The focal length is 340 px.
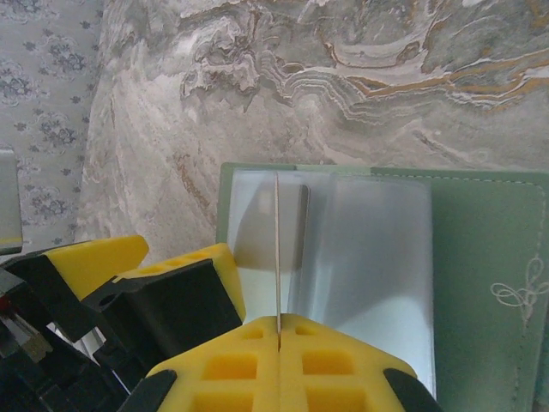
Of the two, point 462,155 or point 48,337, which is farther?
point 48,337

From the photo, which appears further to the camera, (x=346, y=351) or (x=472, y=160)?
(x=472, y=160)

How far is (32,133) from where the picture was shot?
1.637 feet

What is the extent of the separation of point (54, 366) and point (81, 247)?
0.10 metres

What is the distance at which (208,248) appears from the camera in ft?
0.55

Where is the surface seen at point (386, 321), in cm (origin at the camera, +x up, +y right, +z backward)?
(-3.7, 3.6, -10.8)

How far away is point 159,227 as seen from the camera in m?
0.29

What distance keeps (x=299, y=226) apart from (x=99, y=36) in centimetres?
56.5

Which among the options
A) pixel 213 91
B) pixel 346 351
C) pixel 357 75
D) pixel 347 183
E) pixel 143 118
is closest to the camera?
pixel 346 351

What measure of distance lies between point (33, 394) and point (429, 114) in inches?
6.98

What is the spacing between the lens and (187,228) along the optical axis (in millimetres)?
248

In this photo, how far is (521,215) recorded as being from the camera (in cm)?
9.7

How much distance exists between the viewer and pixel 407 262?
4.08 inches

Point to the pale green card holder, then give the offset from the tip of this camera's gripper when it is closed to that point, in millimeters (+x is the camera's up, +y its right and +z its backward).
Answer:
(489,249), offset (22, 64, -8)

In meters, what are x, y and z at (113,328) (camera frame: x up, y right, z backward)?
(-0.042, -0.056, -0.115)

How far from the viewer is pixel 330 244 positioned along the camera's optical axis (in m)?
0.13

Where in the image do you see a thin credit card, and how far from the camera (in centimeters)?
[290, 227], 14.4 centimeters

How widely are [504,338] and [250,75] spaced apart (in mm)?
180

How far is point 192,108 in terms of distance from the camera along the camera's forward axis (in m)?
0.26
